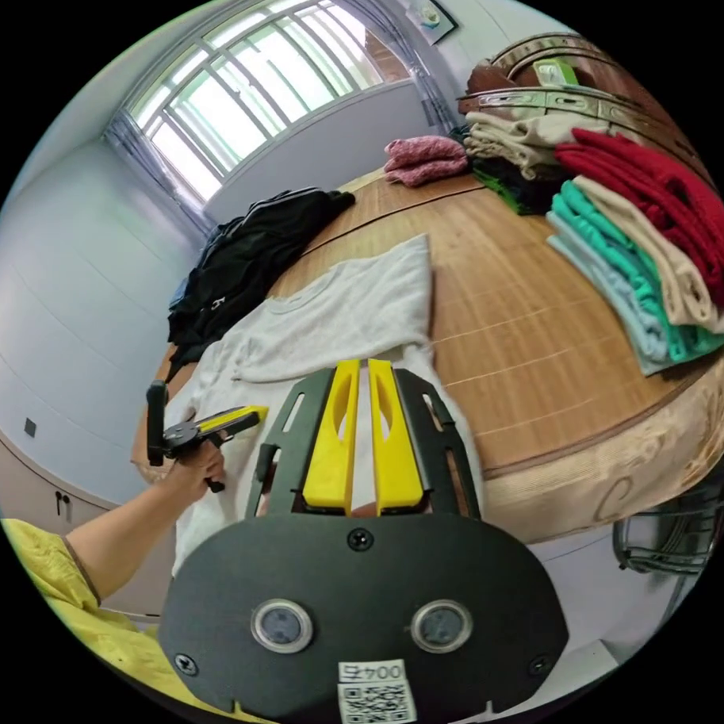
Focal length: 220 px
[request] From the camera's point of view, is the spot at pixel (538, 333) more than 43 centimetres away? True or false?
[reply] False.
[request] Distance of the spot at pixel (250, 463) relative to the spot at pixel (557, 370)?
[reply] 48.2 centimetres.
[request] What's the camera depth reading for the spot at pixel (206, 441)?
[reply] 28.3 centimetres.
